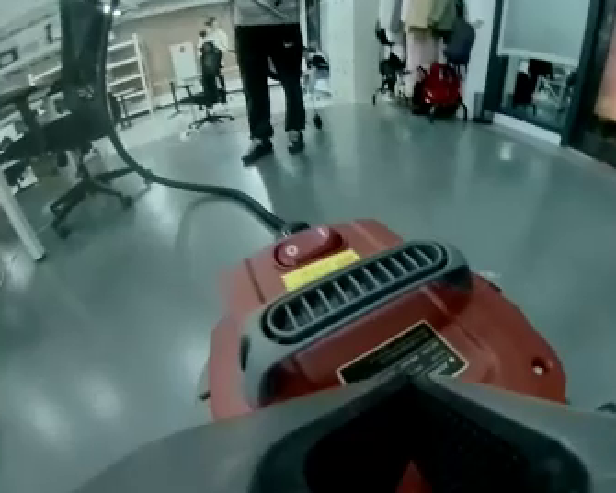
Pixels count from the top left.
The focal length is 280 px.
The spot at pixel (561, 85) — depth? Answer in a sentence.
The spot at pixel (561, 85) appears at a camera distance of 1.35 metres.

Estimate the camera's range to the spot at pixel (469, 206). Answer in a sentence.
The spot at pixel (469, 206) is at a depth of 0.99 metres.

Need the farther of the spot at pixel (390, 109) and the spot at pixel (554, 256) from the camera. Answer in a sentence.
As for the spot at pixel (390, 109) and the spot at pixel (554, 256), the farther away is the spot at pixel (390, 109).

camera to the spot at pixel (447, 206) distance pls
Answer in a sentence.
From the lens, the spot at pixel (447, 206) is about 1.01 metres away.

Is the spot at pixel (440, 26) less than 3.2 metres out from the lens?
Yep

What's the depth to the spot at pixel (484, 124)? Answer in a sentence.
The spot at pixel (484, 124) sits 1.92 metres from the camera.

